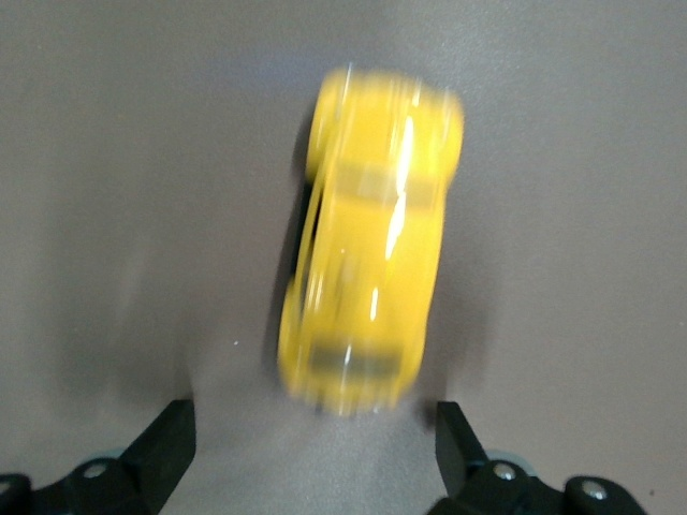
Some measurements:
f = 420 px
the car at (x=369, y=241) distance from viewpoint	11.4 centimeters
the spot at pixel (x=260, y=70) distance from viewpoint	14.1 centimeters
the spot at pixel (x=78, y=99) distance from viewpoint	13.7 centimeters
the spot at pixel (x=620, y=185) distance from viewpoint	15.5 centimeters
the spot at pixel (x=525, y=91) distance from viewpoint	15.0 centimeters
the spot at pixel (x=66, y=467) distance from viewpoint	14.1 centimeters
